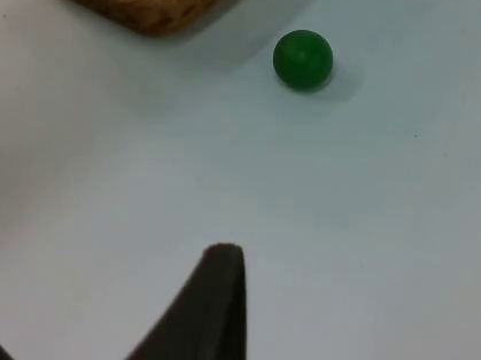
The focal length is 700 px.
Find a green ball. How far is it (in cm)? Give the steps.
Location: (302, 55)
Opposite edges: (303, 30), (303, 90)
Apparent size = 90 - 30 = 60 px
Real size: about 4.4 cm
Depth = focal length * real size / apparent size = 700 * 4.4 / 60 = 51.3 cm
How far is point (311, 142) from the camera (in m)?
0.495
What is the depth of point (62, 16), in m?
0.583
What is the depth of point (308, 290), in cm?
42.2
